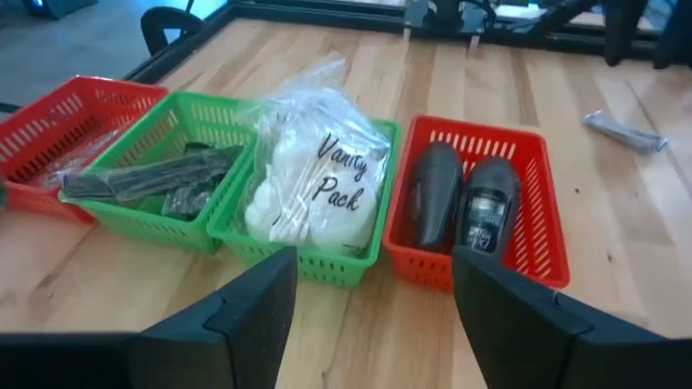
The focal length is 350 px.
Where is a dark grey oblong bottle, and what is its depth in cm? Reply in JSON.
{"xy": [438, 174], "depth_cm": 28.4}
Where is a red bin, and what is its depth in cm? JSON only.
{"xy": [536, 254], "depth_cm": 24.2}
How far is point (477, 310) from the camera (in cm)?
8.8
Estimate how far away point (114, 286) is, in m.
0.262
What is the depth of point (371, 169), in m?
0.251
